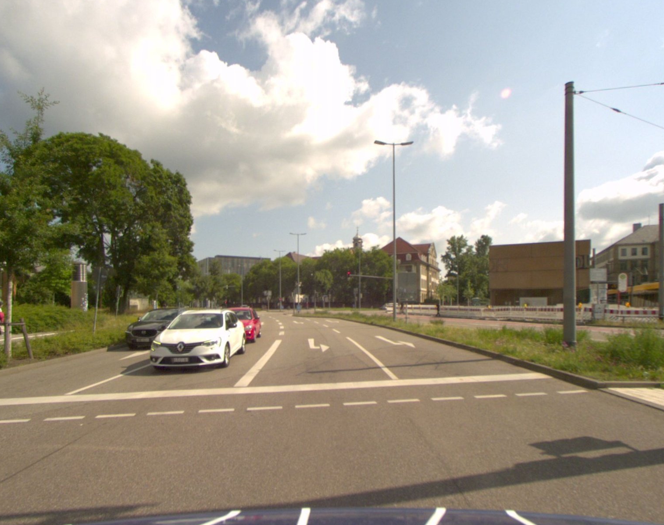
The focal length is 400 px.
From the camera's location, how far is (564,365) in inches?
325

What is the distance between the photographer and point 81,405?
6.35 metres

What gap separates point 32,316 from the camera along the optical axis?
2038 centimetres

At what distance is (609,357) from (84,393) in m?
10.8

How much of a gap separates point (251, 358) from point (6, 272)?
710 cm

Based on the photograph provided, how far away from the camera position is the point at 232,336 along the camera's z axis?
10.6 meters

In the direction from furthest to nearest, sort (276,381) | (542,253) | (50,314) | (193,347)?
(542,253) → (50,314) → (193,347) → (276,381)

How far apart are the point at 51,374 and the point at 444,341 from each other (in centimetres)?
1253

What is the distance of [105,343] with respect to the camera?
14.0 metres

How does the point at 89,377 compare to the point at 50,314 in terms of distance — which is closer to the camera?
the point at 89,377

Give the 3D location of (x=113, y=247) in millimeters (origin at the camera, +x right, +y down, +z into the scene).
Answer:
(-21769, -1361, 38535)

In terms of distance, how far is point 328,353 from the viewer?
1300 centimetres

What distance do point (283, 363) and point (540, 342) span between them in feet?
25.2

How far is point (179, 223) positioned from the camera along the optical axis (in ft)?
130

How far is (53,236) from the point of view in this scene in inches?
447

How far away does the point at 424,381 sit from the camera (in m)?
8.14

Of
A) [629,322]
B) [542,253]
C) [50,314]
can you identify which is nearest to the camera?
[50,314]

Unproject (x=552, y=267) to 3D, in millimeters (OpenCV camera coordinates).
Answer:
(22011, 744, 42089)

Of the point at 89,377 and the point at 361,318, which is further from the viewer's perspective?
the point at 361,318

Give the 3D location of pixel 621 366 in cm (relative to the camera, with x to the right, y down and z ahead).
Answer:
(576, 212, 823)

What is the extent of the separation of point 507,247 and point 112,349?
131ft

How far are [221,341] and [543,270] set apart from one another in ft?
134

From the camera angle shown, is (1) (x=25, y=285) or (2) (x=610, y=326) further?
(1) (x=25, y=285)
